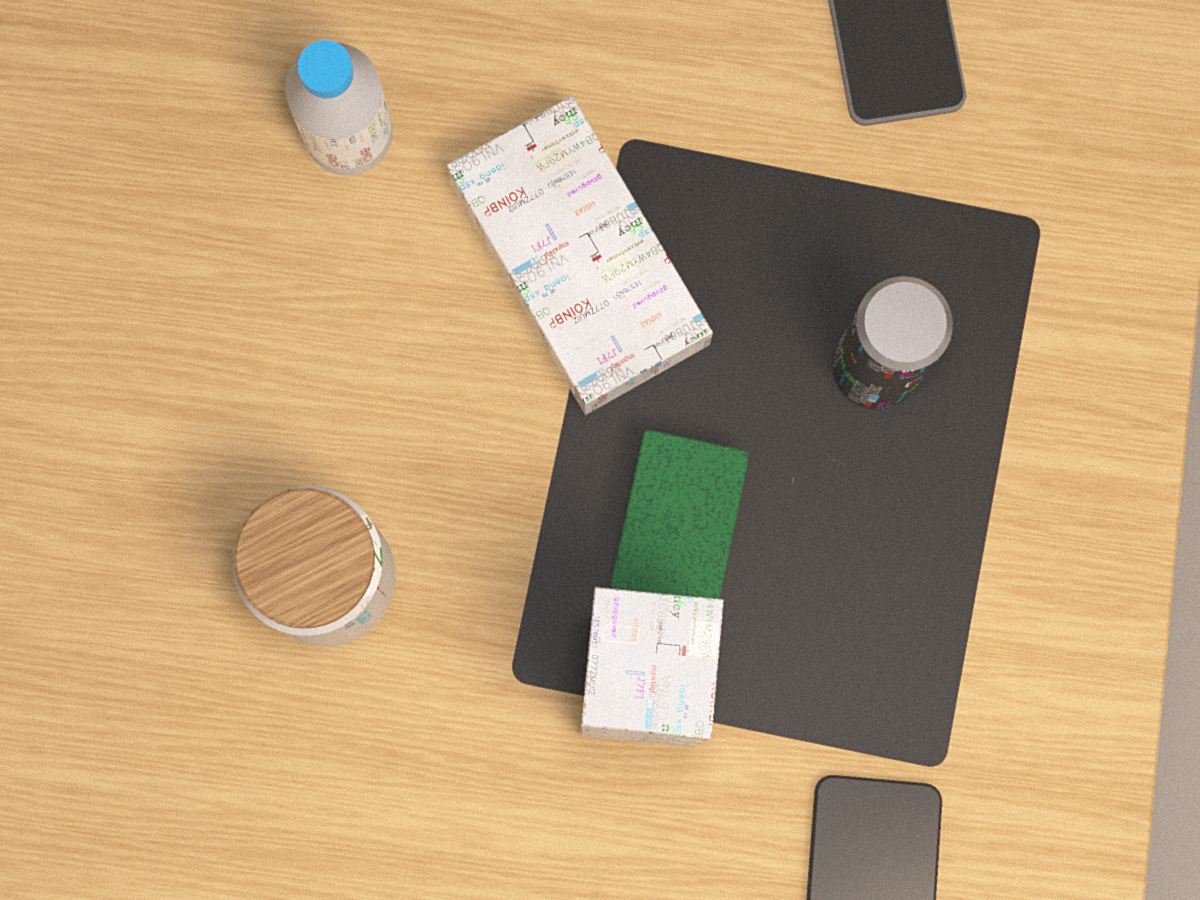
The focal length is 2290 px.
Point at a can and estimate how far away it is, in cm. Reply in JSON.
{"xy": [892, 342], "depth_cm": 125.3}
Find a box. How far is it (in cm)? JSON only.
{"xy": [652, 667], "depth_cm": 116.8}
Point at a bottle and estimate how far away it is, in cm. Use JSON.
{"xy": [339, 107], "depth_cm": 130.1}
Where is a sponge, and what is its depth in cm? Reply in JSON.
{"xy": [680, 517], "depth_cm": 133.9}
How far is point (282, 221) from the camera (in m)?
1.400
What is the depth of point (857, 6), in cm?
141.4
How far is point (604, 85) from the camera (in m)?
1.414
